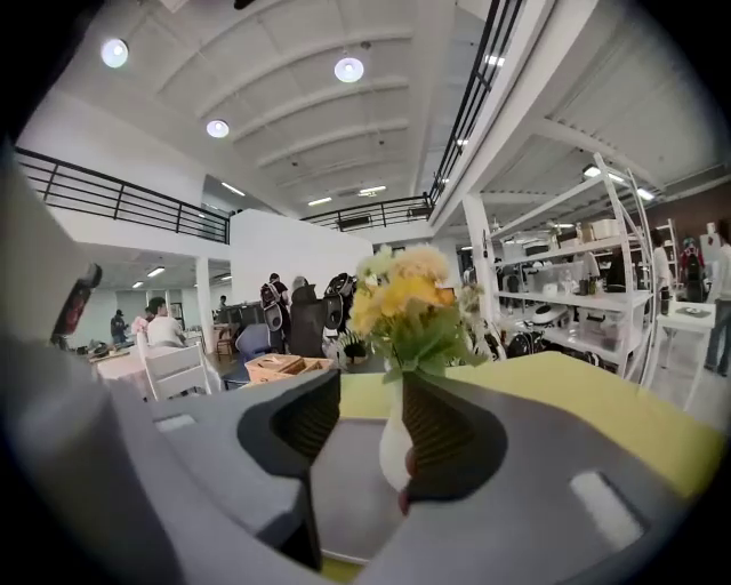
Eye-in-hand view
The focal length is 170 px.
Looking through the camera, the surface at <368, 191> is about 5.59 metres away.
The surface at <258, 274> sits 3.33 metres from the camera.
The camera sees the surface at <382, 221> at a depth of 4.60 metres.
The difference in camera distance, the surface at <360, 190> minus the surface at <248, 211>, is 2.24 metres.
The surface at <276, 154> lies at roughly 3.83 metres from the camera.
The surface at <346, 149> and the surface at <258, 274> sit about 4.14 metres from each other.
